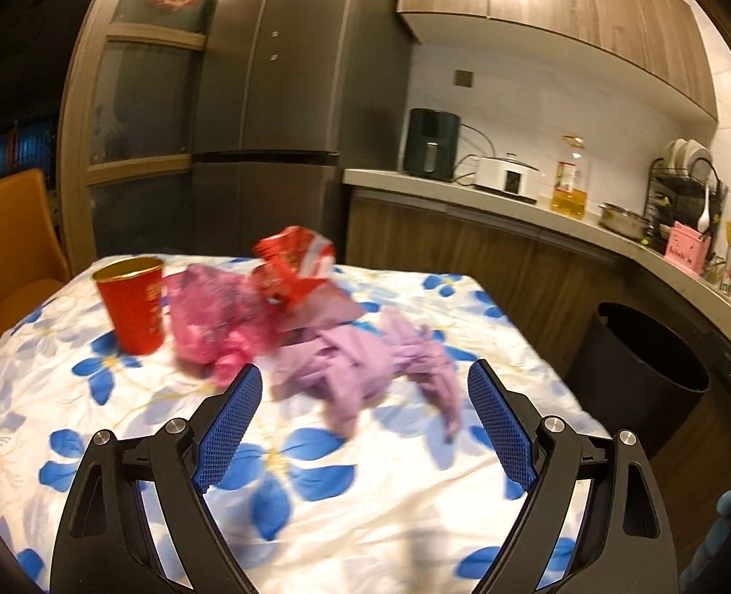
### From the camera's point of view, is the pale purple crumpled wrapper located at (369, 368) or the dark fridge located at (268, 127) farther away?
dark fridge

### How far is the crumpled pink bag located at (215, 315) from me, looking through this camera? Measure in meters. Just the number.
0.219

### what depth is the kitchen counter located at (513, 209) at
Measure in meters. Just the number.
0.727

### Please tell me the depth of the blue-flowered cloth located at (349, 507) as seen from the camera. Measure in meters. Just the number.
0.147

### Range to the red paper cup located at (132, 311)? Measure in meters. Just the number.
0.200

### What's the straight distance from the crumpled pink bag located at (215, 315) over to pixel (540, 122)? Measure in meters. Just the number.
1.445

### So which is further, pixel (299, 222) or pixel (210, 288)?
pixel (299, 222)

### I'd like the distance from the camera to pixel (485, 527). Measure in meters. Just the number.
0.136

